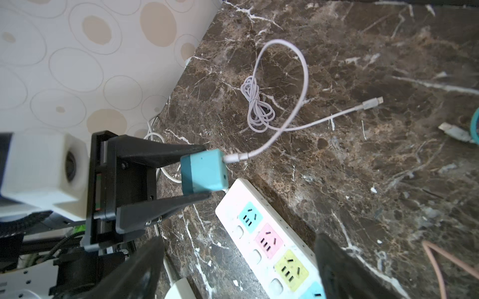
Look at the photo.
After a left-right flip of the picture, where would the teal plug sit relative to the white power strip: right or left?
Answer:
right
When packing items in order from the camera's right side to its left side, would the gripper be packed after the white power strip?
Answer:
yes
